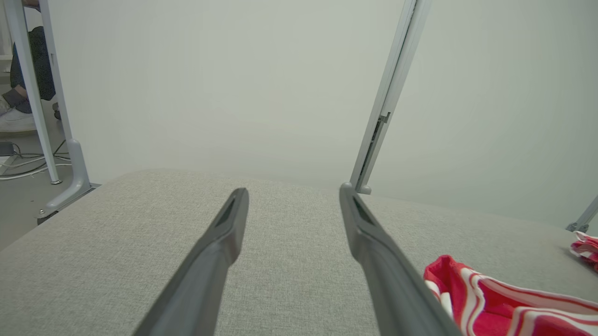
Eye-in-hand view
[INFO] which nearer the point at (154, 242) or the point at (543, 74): the point at (154, 242)
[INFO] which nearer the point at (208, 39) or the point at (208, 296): the point at (208, 296)
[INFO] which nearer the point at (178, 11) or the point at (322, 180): the point at (178, 11)
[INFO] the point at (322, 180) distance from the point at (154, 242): 60 cm
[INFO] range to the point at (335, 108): 70 cm
